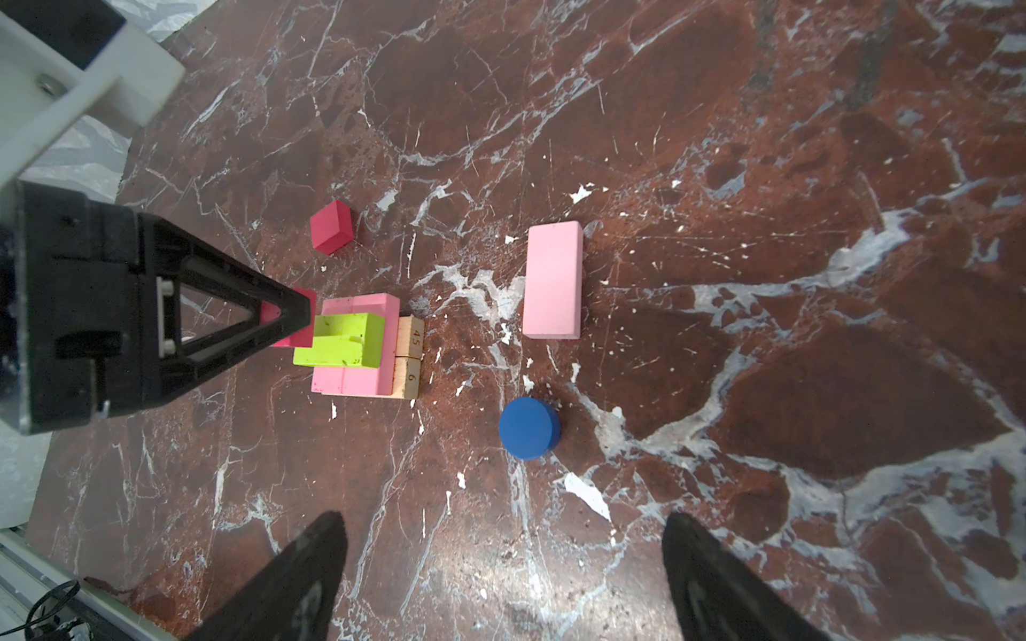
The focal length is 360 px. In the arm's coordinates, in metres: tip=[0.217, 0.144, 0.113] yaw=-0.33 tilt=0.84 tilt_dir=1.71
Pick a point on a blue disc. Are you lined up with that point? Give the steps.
Blue disc: at (529, 423)
Where the gripper would land if lowered straight down: (588, 476)
Error right in the image ≈ -0.026 m
Error up in the image ≈ 0.025 m
Image right, in the arm's axes = (cos(yaw), sin(yaw)) = (cos(-0.33), sin(-0.33)) = (0.946, -0.324)
Image up, in the arm's axes = (-sin(yaw), cos(yaw)) = (0.324, 0.946)
Move = error right × image right + error up × image up = -0.026 × (0.946, -0.324) + 0.025 × (0.324, 0.946) = (-0.016, 0.032) m
New position = tip + move = (0.217, 0.144) + (-0.016, 0.032) = (0.201, 0.176) m
Length of the move = √((-0.016)² + 0.032²) = 0.036 m
Lined up (within 0.02 m)? 0.036 ≥ 0.02, so no
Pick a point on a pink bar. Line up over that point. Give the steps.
Pink bar: at (553, 241)
Where the gripper would land if lowered straight down: (588, 476)
Error right in the image ≈ -0.008 m
Error up in the image ≈ 0.119 m
Image right, in the arm's axes = (cos(yaw), sin(yaw)) = (cos(-0.33), sin(-0.33)) = (0.946, -0.324)
Image up, in the arm's axes = (-sin(yaw), cos(yaw)) = (0.324, 0.946)
Move = error right × image right + error up × image up = -0.008 × (0.946, -0.324) + 0.119 × (0.324, 0.946) = (0.031, 0.115) m
New position = tip + move = (0.217, 0.144) + (0.031, 0.115) = (0.248, 0.259) m
Length of the move = √(0.031² + 0.115²) = 0.119 m
Lined up to begin with (within 0.02 m)? 0.119 ≥ 0.02, so no
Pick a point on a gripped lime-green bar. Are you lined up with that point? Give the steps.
Gripped lime-green bar: at (347, 335)
Where the gripper would land if lowered straight down: (588, 476)
Error right in the image ≈ -0.128 m
Error up in the image ≈ 0.075 m
Image right, in the arm's axes = (cos(yaw), sin(yaw)) = (cos(-0.33), sin(-0.33)) = (0.946, -0.324)
Image up, in the arm's axes = (-sin(yaw), cos(yaw)) = (0.324, 0.946)
Move = error right × image right + error up × image up = -0.128 × (0.946, -0.324) + 0.075 × (0.324, 0.946) = (-0.097, 0.112) m
New position = tip + move = (0.217, 0.144) + (-0.097, 0.112) = (0.120, 0.256) m
Length of the move = √((-0.097)² + 0.112²) = 0.148 m
Lined up (within 0.02 m)? 0.148 ≥ 0.02, so no
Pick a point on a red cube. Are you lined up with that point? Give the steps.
Red cube: at (333, 221)
Where the gripper would land if lowered straight down: (588, 476)
Error right in the image ≈ -0.188 m
Error up in the image ≈ 0.173 m
Image right, in the arm's axes = (cos(yaw), sin(yaw)) = (cos(-0.33), sin(-0.33)) = (0.946, -0.324)
Image up, in the arm's axes = (-sin(yaw), cos(yaw)) = (0.324, 0.946)
Move = error right × image right + error up × image up = -0.188 × (0.946, -0.324) + 0.173 × (0.324, 0.946) = (-0.122, 0.225) m
New position = tip + move = (0.217, 0.144) + (-0.122, 0.225) = (0.095, 0.369) m
Length of the move = √((-0.122)² + 0.225²) = 0.256 m
Lined up (within 0.02 m)? 0.256 ≥ 0.02, so no
